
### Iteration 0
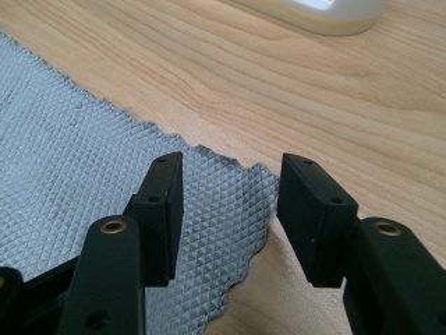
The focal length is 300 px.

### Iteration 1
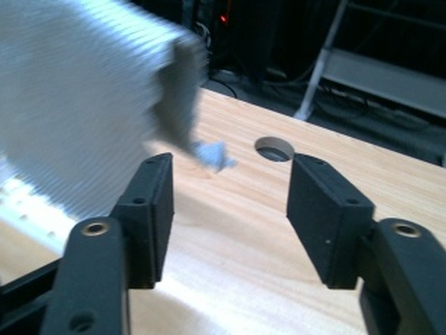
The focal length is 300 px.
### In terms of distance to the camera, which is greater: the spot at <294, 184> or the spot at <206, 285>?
the spot at <206, 285>

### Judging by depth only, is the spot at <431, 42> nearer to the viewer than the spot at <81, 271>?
nope

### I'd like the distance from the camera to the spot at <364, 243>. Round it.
3 inches

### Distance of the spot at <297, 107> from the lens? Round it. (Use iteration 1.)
69 inches

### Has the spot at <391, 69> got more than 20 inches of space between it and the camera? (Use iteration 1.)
yep

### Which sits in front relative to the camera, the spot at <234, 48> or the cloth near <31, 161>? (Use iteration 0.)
the cloth near <31, 161>

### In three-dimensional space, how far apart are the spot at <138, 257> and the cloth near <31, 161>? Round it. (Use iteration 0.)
4 inches

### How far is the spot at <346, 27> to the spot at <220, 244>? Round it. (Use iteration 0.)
6 inches

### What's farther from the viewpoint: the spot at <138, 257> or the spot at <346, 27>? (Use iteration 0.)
the spot at <346, 27>

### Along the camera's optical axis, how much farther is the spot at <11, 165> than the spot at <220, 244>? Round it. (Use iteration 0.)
1 inch

